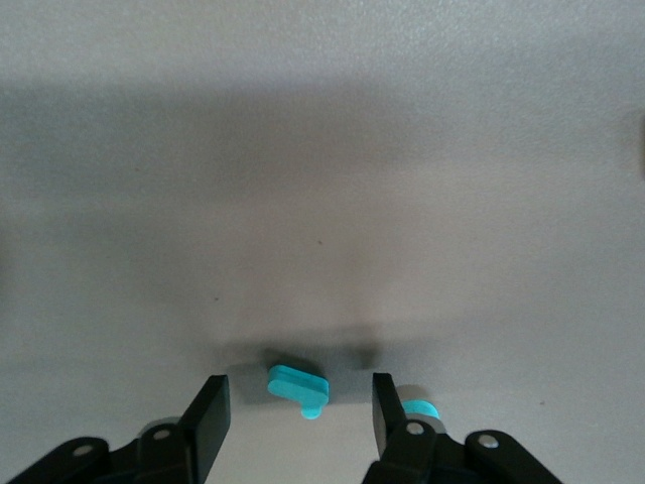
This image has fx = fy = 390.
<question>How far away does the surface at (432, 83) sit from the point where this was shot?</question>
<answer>113 millimeters</answer>
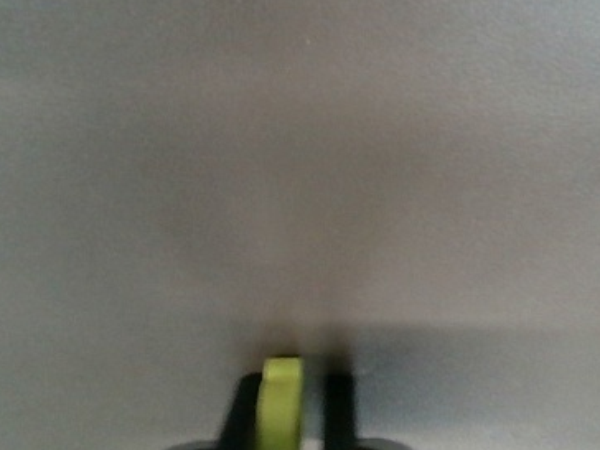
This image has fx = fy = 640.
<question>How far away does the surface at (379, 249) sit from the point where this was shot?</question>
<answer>142 millimeters</answer>
